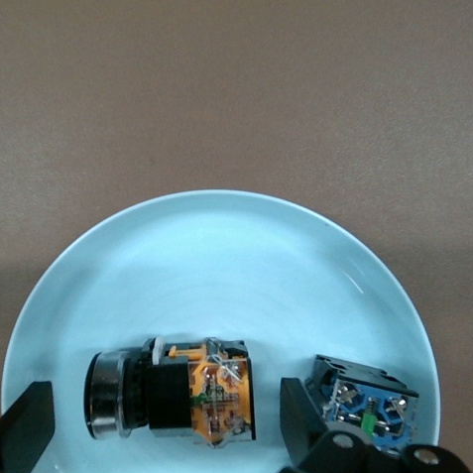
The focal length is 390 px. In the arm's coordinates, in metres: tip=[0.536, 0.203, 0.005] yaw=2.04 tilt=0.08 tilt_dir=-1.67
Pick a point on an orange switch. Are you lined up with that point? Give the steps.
Orange switch: pixel (171, 403)
Where the gripper would land: (169, 387)
Gap right in the picture ≈ 0.002 m
Gap up in the picture ≈ -0.001 m
Picture right, in the arm's axes = (cos(yaw), sin(yaw)) = (cos(2.04), sin(2.04)) = (-0.452, 0.892)
Picture up, in the arm's axes = (-sin(yaw), cos(yaw)) = (-0.892, -0.452)
Move = gap right · picture right + gap up · picture up = 0.002 · (-0.452, 0.892) + (-0.001) · (-0.892, -0.452) = (0.000, 0.002) m
Goal = tip + move = (0.536, 0.203) + (0.000, 0.002) = (0.536, 0.205) m
Length of the move = √(0.000² + 0.002²) = 0.002 m
Lined up (within 0.02 m)? 0.002 < 0.02, so yes
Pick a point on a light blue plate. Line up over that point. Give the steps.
Light blue plate: pixel (221, 258)
Where the gripper would land: (169, 387)
Gap right in the picture ≈ 0.023 m
Gap up in the picture ≈ 0.054 m
Picture right, in the arm's axes = (cos(yaw), sin(yaw)) = (cos(2.04), sin(2.04)) = (-0.452, 0.892)
Picture up, in the arm's axes = (-sin(yaw), cos(yaw)) = (-0.892, -0.452)
Move = gap right · picture right + gap up · picture up = 0.023 · (-0.452, 0.892) + 0.054 · (-0.892, -0.452) = (-0.059, -0.004) m
Goal = tip + move = (0.536, 0.203) + (-0.059, -0.004) = (0.477, 0.199) m
Length of the move = √((-0.059)² + (-0.004)²) = 0.059 m
Lined up before the move (within 0.02 m)? 0.059 ≥ 0.02, so no
